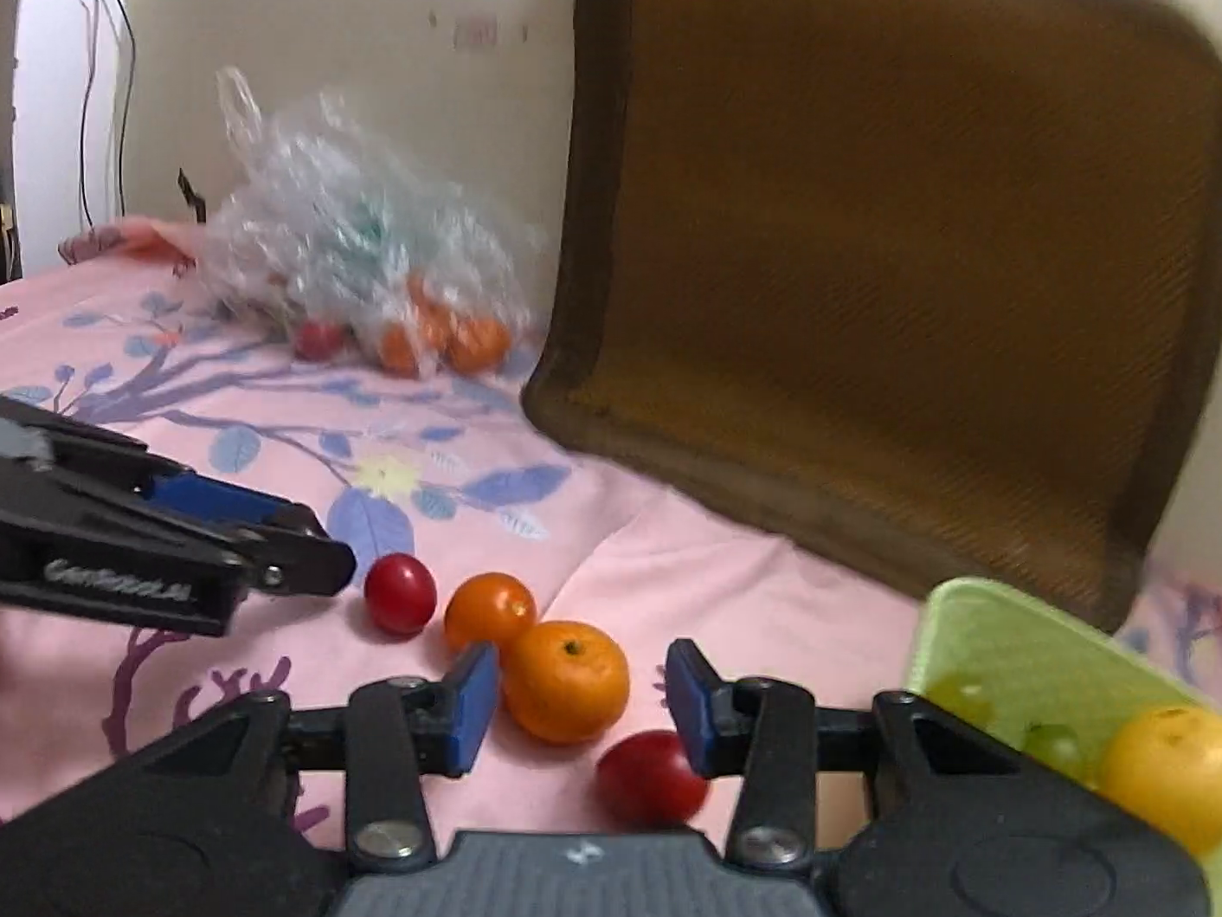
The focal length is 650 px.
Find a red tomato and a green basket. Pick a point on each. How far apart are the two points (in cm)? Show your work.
Red tomato: pixel (399, 589), depth ≈ 18.9 cm
Green basket: pixel (1048, 667), depth ≈ 17.8 cm
Offset in the image plane ≈ 22.4 cm
Depth offset = 18.9 - 17.8 = 1.1 cm
Distance = √(offset in the image plane² + depth offset²) = √(22.4² + 1.1²) = 22.4 cm
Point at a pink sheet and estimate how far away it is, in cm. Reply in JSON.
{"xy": [437, 472], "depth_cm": 28.1}
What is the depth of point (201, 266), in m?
0.354
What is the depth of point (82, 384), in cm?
29.0
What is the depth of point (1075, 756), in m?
0.153
